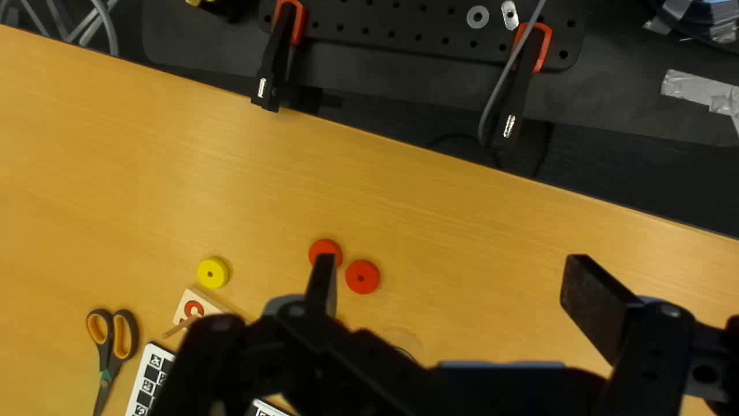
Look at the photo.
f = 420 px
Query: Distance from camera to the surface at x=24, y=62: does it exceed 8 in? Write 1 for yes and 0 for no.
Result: 1
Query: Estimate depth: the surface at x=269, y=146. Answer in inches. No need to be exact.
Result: 18 in
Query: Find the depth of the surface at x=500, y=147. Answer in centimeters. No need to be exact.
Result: 39 cm
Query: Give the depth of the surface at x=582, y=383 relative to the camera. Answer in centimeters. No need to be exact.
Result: 9 cm
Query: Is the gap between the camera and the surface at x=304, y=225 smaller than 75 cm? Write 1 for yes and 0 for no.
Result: 1
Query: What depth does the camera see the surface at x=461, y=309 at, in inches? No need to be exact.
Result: 17 in
